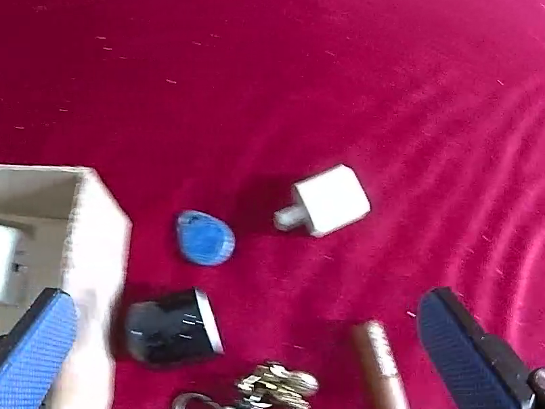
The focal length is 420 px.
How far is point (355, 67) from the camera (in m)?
0.269
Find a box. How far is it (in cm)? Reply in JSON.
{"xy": [74, 228], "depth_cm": 15.6}
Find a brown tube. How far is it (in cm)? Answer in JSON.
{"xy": [383, 378], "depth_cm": 18.3}
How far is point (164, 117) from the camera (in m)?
0.255
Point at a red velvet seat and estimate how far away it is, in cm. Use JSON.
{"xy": [503, 106], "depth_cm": 25.8}
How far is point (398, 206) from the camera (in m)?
0.232
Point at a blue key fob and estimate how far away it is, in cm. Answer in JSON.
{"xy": [206, 240], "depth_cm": 22.2}
